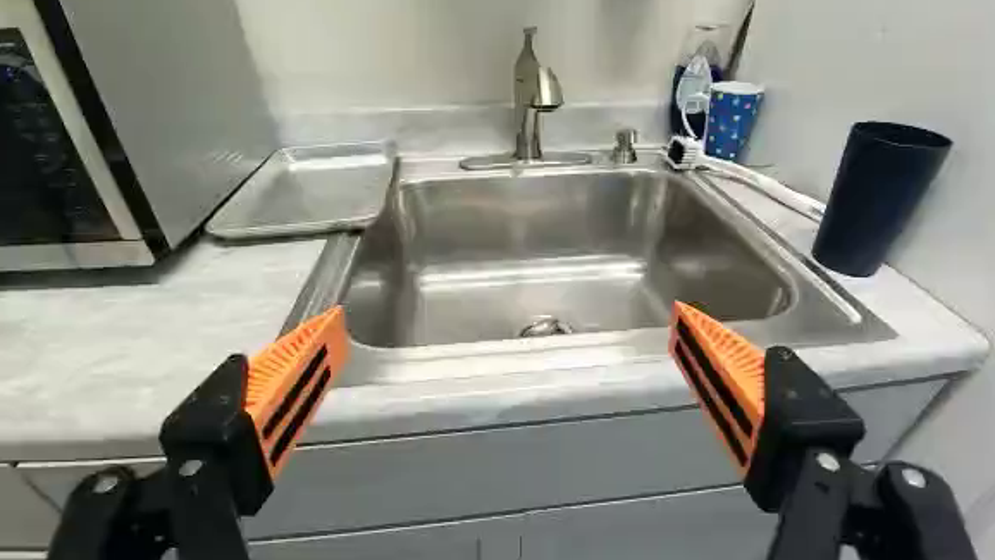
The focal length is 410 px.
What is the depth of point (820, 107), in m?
0.609
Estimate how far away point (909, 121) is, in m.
0.478
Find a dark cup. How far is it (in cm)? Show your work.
Position in the image: (878, 199)
Edges: (854, 277), (905, 125)
Size in pixels = √((905 − 854)² + (277 − 125)²) = 160 px
True size ≈ 18.3 cm
Distance from the camera = focal length × true size ÷ size in pixels = 410 × 18.3 ÷ 160 = 46.9 cm
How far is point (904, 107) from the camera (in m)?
0.483
